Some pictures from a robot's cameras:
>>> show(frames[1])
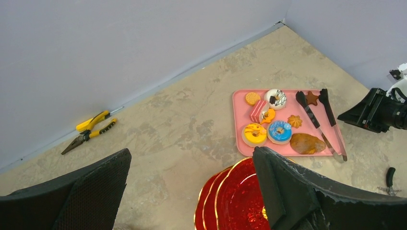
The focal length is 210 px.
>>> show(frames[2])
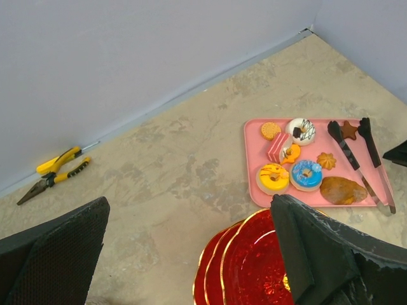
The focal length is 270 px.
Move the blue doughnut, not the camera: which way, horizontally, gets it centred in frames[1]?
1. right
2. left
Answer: 2. left
